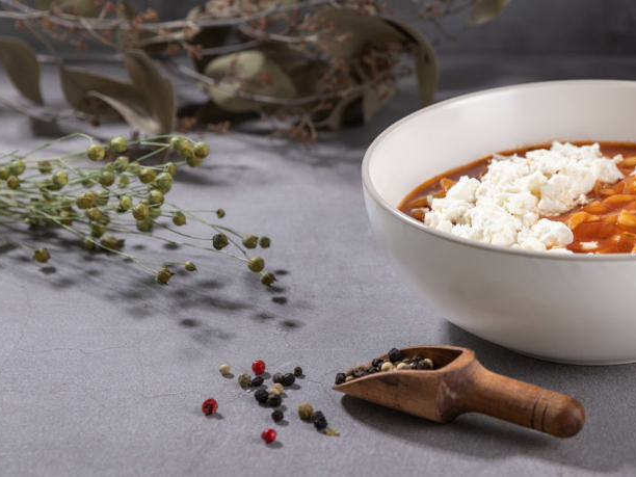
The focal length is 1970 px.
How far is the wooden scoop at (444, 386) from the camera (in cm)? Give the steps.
Edges: (332, 386), (586, 417)
Real size ≈ 8.5 cm
Size in pixels = √((586 − 332)² + (417 − 386)²) = 256 px
Depth = focal length × real size ÷ size in pixels = 1970 × 8.5 ÷ 256 = 65.4 cm
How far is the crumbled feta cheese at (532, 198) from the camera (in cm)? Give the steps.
Edges: (423, 220), (621, 158)
Real size ≈ 7.6 cm
Size in pixels = √((621 − 423)² + (220 − 158)²) = 207 px
Depth = focal length × real size ÷ size in pixels = 1970 × 7.6 ÷ 207 = 72.3 cm
